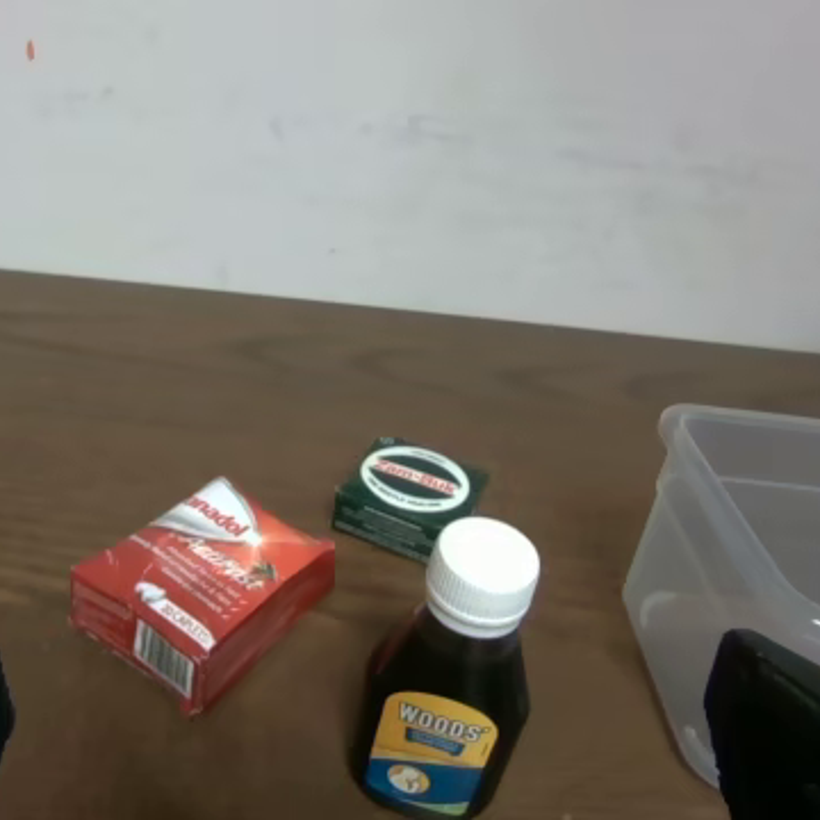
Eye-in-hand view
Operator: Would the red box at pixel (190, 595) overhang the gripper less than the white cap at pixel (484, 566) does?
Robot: no
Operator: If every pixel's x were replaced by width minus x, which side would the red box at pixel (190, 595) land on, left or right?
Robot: right
